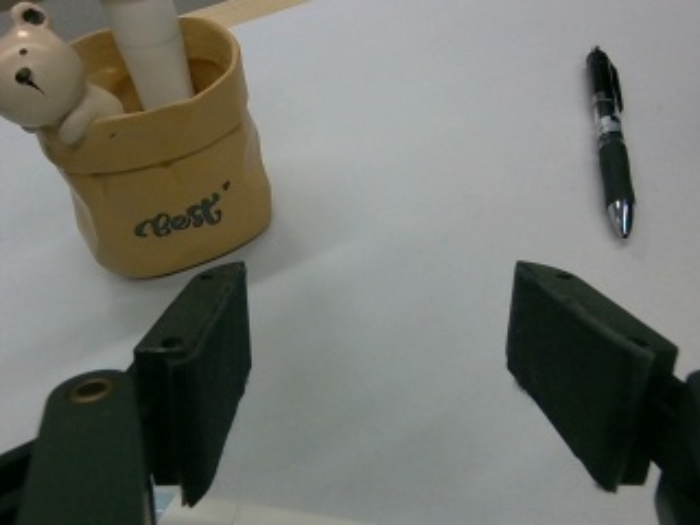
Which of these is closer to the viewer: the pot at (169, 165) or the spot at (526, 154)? Of the pot at (169, 165) and the spot at (526, 154), the lower depth value goes to the pot at (169, 165).
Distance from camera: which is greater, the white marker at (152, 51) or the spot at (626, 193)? Of the white marker at (152, 51) and the spot at (626, 193), the one with the larger depth is the spot at (626, 193).
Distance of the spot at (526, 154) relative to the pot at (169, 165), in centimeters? The direct distance between the pot at (169, 165) and the spot at (526, 154) works out to 17.3 centimeters.
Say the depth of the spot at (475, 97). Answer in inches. The distance from the camera to the spot at (475, 97) is 10.8 inches.
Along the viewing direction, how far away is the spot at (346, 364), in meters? The spot at (346, 364) sits 0.175 meters from the camera.
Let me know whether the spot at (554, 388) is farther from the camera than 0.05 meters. yes
